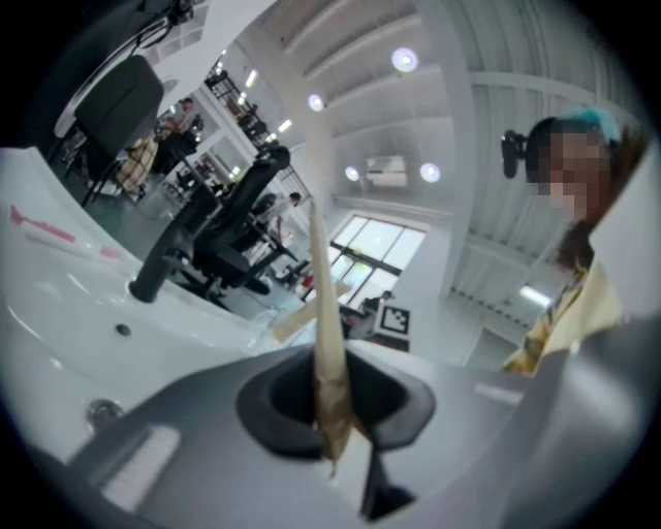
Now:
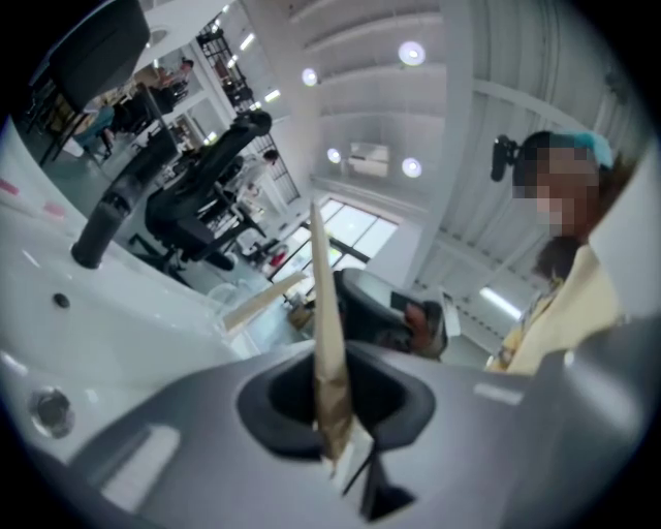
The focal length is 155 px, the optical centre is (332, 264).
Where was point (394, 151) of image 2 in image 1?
[409, 159]
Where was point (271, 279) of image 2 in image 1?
[304, 299]
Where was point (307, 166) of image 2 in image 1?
[328, 188]
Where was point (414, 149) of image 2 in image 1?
[429, 154]
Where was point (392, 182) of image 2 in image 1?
[413, 190]
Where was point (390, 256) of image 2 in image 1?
[422, 265]
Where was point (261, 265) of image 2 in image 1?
[294, 286]
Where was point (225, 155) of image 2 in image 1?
[253, 190]
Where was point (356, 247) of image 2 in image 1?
[386, 260]
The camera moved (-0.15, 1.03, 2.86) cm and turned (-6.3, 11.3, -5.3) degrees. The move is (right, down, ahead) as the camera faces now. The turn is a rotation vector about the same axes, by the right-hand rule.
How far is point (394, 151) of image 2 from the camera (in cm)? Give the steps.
In image 1: (409, 159)
Lens distortion: too large to triangulate
Depth ≈ 414.9 cm
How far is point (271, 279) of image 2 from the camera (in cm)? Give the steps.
In image 1: (304, 299)
Lens distortion: small
Without the rotation = (304, 299) rotated by (6.3, -11.3, 5.3) degrees = (269, 279)
Shift in x = 269 - 271 = -2 px, too small to triangulate
Depth ≈ 492.9 cm
